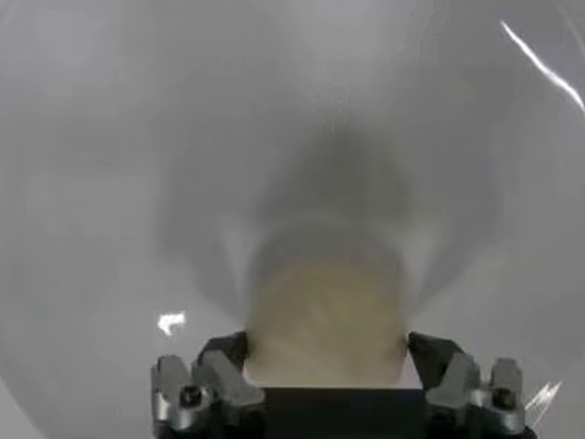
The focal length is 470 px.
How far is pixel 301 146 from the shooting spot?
0.241 metres

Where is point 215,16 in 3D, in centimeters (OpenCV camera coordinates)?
(-3.7, -9.8, 23.3)

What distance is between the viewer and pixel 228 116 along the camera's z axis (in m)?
0.237

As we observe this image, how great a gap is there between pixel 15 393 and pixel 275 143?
17.5cm

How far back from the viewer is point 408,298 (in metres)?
0.247

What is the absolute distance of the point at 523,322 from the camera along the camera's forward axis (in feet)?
0.822

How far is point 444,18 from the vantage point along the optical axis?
0.767 ft

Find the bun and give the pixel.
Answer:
(325, 318)

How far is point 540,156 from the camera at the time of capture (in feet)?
0.801

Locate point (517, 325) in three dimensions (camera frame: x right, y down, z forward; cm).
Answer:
(12.3, 5.8, 25.0)

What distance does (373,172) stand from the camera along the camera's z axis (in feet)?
0.803

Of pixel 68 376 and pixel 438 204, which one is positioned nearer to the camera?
pixel 68 376

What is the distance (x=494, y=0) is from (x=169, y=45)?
15.9cm

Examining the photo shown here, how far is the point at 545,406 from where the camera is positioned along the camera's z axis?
0.836 ft

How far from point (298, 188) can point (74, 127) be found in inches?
4.34

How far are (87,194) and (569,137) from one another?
0.808ft
